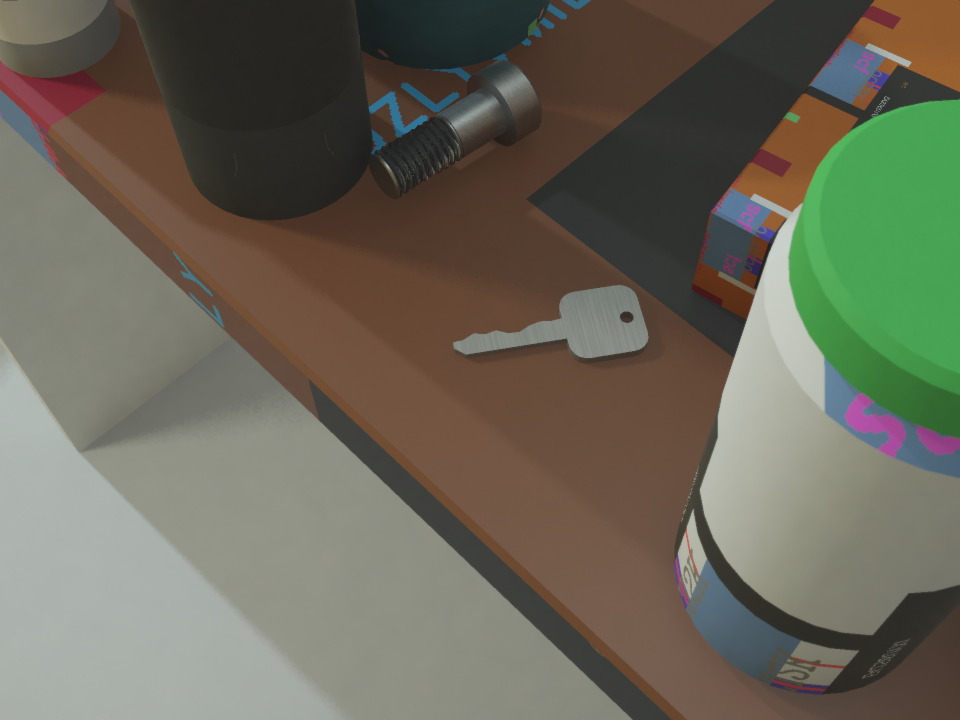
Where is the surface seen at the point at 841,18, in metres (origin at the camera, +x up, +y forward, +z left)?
(0.118, 0.402, -0.125)

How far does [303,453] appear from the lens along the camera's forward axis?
42.69 inches

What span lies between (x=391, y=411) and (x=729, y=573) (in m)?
0.113

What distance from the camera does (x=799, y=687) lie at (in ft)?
0.894

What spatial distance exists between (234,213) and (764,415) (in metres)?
0.209

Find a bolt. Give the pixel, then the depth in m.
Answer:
(461, 129), 0.353 m

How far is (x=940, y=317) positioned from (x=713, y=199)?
7.82 inches

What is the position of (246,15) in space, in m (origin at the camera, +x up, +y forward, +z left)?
(0.086, 0.291, 0.058)

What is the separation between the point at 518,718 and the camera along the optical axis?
0.955 meters

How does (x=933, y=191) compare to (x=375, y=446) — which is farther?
(x=375, y=446)

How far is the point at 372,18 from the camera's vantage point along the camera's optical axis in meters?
0.372

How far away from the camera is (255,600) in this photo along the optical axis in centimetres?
101.1

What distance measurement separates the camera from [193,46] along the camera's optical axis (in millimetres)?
300

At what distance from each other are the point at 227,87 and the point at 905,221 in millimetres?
195

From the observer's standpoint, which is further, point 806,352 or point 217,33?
point 217,33

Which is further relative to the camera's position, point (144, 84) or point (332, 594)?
point (332, 594)

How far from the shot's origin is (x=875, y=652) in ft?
0.817

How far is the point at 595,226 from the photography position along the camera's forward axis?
14.04 inches
